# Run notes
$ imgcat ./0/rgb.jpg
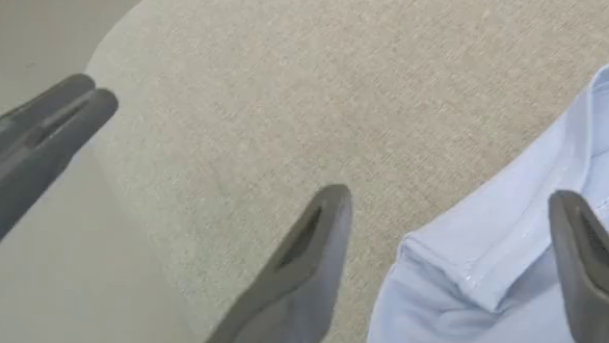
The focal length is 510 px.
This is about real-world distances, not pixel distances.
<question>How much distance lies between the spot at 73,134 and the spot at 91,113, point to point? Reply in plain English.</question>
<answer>I'd say 0.018 m.</answer>
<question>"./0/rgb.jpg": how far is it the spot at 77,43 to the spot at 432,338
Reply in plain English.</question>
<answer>My estimate is 1.255 m.</answer>
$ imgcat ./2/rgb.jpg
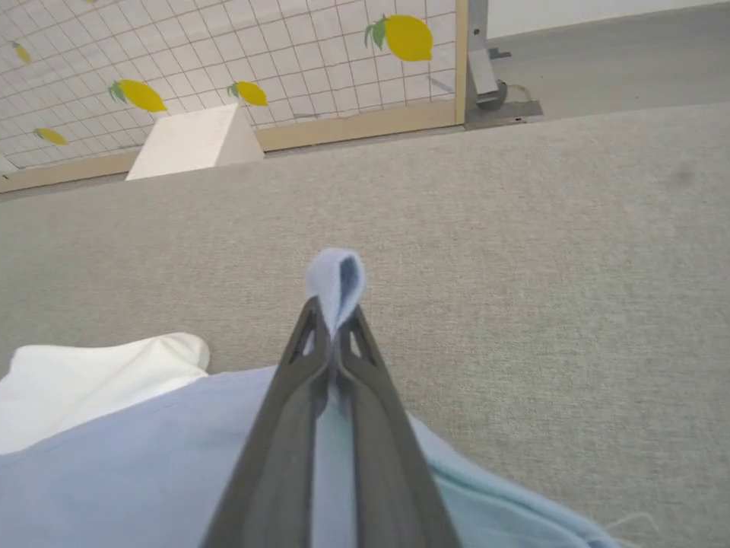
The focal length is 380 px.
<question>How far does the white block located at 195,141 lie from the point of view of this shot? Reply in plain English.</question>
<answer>Approximately 0.740 m.</answer>
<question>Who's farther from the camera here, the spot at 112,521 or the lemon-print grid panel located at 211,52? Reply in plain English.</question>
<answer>The lemon-print grid panel located at 211,52 is the more distant one.</answer>
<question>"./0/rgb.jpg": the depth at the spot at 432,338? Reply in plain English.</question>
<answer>Maybe 0.207 m.</answer>
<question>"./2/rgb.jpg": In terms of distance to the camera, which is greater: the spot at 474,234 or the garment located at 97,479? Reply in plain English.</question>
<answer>It would be the spot at 474,234.</answer>
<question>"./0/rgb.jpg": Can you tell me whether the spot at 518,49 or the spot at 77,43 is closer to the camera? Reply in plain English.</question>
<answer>The spot at 518,49 is nearer.</answer>
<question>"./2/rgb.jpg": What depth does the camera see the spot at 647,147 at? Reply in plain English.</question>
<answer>That's 0.257 m.</answer>
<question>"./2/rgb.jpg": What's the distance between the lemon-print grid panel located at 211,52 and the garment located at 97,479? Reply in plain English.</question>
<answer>0.763 m</answer>
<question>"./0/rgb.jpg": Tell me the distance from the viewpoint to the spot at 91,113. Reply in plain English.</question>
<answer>Somewhere near 0.252 m.</answer>
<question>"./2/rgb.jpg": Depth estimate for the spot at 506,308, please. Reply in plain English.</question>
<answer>0.206 m, roughly.</answer>
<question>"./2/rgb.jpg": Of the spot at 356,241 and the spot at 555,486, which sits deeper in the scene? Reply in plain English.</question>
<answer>I think the spot at 356,241.</answer>
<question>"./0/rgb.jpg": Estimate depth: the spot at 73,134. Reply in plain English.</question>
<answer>Roughly 0.237 m from the viewpoint.</answer>
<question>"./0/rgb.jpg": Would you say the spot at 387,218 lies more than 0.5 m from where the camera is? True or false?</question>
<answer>false</answer>
